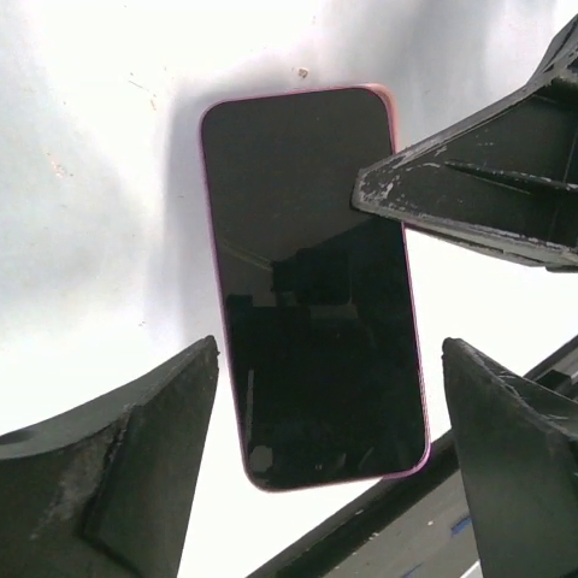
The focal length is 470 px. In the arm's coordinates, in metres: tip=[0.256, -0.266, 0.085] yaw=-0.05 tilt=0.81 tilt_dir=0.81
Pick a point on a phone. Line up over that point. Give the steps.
Phone: pixel (314, 279)
Spot straight below the gripper: (284, 322)
Offset right in the image ≈ 0.013 m
Offset up in the image ≈ 0.015 m
Image right, in the arm's axes = (cos(yaw), sin(yaw)) = (cos(-0.05), sin(-0.05)) = (0.999, -0.050)
Image up, in the arm's axes = (-sin(yaw), cos(yaw)) = (0.050, 0.999)
Move = offset right × image right + offset up × image up = 0.013 × (0.999, -0.050) + 0.015 × (0.050, 0.999) = (0.014, 0.014) m
Goal = tip + move = (0.256, -0.266) + (0.014, 0.014) = (0.270, -0.252) m
Length of the move = √(0.014² + 0.014²) = 0.01980 m
Lined up to begin with (within 0.02 m)? 0.01980 < 0.02, so yes
